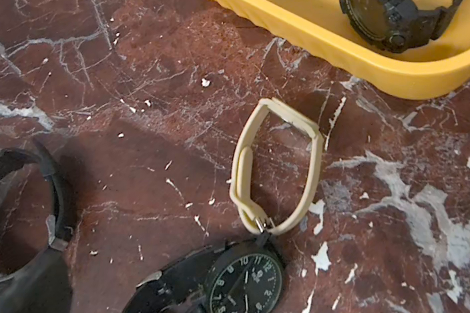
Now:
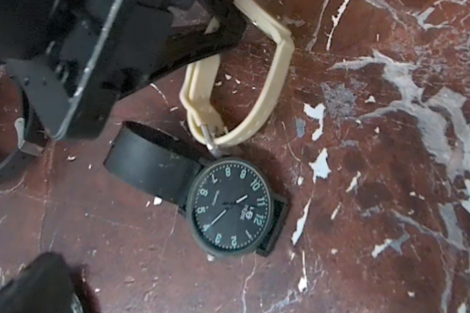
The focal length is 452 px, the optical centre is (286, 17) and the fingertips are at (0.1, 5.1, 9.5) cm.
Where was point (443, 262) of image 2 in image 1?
out of view
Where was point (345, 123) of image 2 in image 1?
[342, 218]
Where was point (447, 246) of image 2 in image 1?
out of view
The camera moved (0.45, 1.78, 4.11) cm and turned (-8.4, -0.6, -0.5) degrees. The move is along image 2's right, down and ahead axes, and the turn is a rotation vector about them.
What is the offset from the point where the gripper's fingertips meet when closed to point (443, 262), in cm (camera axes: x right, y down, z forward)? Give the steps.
In image 1: out of view, so can't triangulate
Estimated depth ≈ 18.9 cm
Right of the camera ≈ 6.6 cm
Down from the camera ≈ 9.6 cm
Offset = (right, down, depth) - fingertips = (6.6, 9.6, 18.9) - (0.1, 5.1, 9.5) = (6.5, 4.5, 9.4) cm
Between the fingers? no
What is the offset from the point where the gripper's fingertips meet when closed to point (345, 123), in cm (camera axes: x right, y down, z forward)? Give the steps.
In image 1: (342, 218)
Lens distortion: small, but non-square pixels can throw off triangulation
Estimated depth ≈ 21.9 cm
Right of the camera ≈ 2.9 cm
Down from the camera ≈ 4.8 cm
Offset = (right, down, depth) - fingertips = (2.9, 4.8, 21.9) - (0.1, 5.1, 9.5) = (2.8, -0.3, 12.4) cm
Between the fingers? no
